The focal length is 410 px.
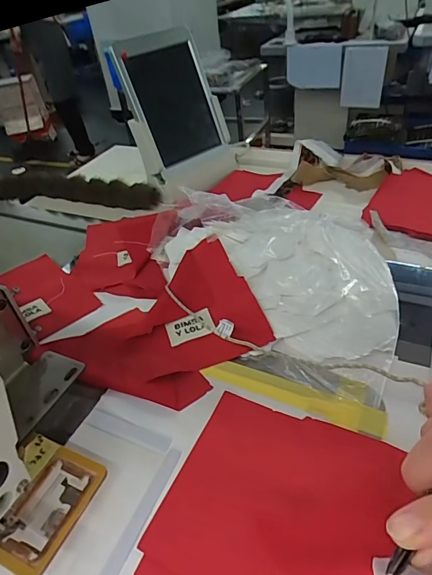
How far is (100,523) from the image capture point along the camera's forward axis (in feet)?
0.983

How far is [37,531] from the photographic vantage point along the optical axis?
0.985ft

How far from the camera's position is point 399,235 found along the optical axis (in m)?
0.552

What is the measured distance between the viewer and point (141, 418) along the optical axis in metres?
0.361

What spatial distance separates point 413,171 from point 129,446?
0.606 meters

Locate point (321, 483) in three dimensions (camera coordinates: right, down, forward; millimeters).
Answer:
(75, 140, 292)

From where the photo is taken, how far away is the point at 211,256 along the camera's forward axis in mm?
479

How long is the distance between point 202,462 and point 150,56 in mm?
552

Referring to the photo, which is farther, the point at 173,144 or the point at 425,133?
the point at 425,133

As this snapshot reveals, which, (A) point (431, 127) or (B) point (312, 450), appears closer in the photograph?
(B) point (312, 450)

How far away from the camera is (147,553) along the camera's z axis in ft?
0.923

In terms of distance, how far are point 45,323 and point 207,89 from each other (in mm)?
447

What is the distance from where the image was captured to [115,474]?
1.070ft

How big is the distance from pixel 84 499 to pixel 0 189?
703 mm

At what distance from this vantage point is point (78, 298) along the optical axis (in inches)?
19.49

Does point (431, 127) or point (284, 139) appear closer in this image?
point (431, 127)

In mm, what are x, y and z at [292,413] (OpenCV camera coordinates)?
(65, 108, 352)

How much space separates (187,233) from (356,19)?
8.314ft

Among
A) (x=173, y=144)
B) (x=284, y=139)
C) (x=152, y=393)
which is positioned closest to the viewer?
(x=152, y=393)

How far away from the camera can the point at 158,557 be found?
279 millimetres

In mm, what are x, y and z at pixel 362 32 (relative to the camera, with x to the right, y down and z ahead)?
(870, -1515, 2423)

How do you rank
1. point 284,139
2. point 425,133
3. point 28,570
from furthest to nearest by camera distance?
1. point 284,139
2. point 425,133
3. point 28,570
